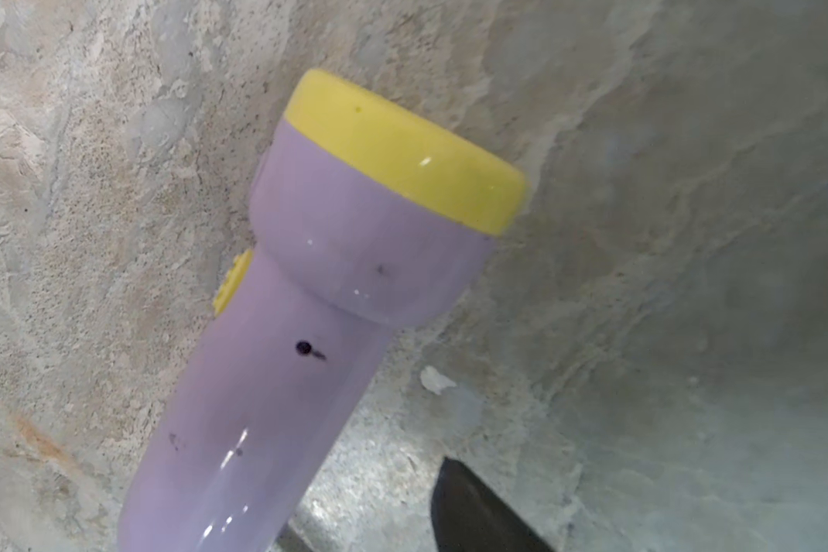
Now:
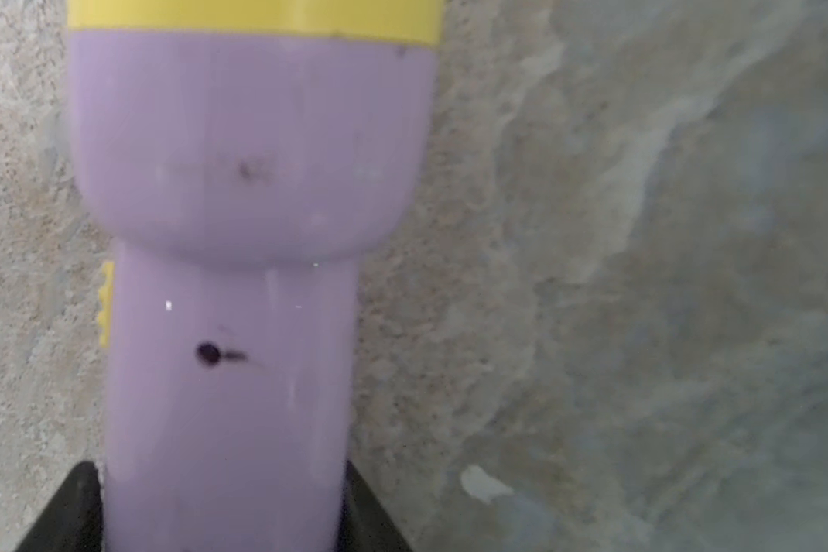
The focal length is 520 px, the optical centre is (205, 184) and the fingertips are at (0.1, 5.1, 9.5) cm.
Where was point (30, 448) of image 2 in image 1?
[101, 366]
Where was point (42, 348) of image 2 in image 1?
[117, 286]
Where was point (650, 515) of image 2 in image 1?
[545, 397]
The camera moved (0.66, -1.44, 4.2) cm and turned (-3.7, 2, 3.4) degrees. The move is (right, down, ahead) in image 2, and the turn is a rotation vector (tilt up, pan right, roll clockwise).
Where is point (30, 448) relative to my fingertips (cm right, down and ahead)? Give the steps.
Same point in image 1: (101, 366)
Lens distortion: small
Without the rotation = (101, 366) rotated by (3.7, -2, -3.4) degrees = (94, 337)
Parallax in y = 337 - 448 = -111 px
Pixels from centre = 337 - 184 = 153 px
Depth = (focal length × move down - pixels from centre × move ahead) / parallax = (520 × (-1.44) - 153 × 4.2) / (-111) = (-748.8 - 642.6) / (-111) = -1391.4 / (-111) = 12.5 cm
Right of the camera ≈ -4.2 cm
Down from the camera ≈ 5.9 cm
From the fingertips = (right, down, depth) - fingertips = (-4.2, 5.9, 12.5) - (0.1, 5.1, 9.5) = (-4.3, 0.8, 3.0) cm
If I closed now, would that point be between the fingertips? no
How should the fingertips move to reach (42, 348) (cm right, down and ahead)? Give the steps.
Same point in image 1: (117, 286)
Lens distortion: small
Without the rotation = (117, 286) rotated by (3.7, -2, -3.4) degrees = (104, 258)
Parallax in y = 258 - 348 = -90 px
Pixels from centre = 258 - 184 = 74 px
Depth = (focal length × move down - pixels from centre × move ahead) / parallax = (520 × (-1.44) - 74 × 4.2) / (-90) = (-748.8 - 310.8) / (-90) = -1059.6 / (-90) = 11.8 cm
Right of the camera ≈ -3.7 cm
Down from the camera ≈ 3.4 cm
From the fingertips = (right, down, depth) - fingertips = (-3.7, 3.4, 11.8) - (0.1, 5.1, 9.5) = (-3.8, -1.7, 2.3) cm
If I closed now, would that point be between the fingertips? no
